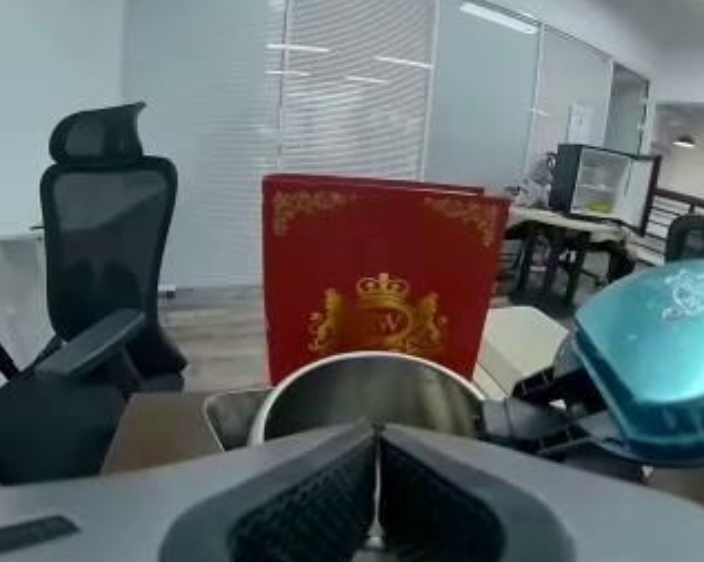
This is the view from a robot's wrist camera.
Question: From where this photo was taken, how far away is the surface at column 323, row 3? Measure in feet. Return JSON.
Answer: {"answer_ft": 6.3}

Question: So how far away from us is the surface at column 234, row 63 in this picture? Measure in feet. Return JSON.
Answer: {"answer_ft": 6.4}

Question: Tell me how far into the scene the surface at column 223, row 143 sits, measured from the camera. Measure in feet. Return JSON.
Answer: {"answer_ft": 7.1}

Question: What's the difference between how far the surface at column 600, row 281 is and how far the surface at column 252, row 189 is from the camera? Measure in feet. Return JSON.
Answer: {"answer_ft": 1.3}

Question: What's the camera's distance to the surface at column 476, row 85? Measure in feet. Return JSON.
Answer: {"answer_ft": 7.9}

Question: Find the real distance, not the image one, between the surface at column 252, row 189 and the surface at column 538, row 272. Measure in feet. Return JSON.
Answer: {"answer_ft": 8.5}

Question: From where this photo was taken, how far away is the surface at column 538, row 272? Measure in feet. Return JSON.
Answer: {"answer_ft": 9.4}

